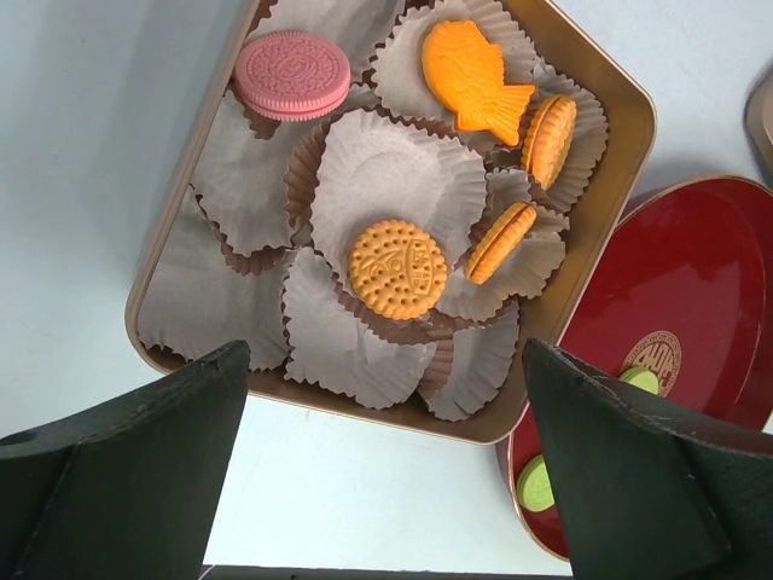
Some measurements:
Were the photo reflected across its horizontal midline, where would the red plate at 672,305 end up, left or right?
Answer:
right
Which side of the image has the red plate at 672,305 in it, right or left?
Answer:
right
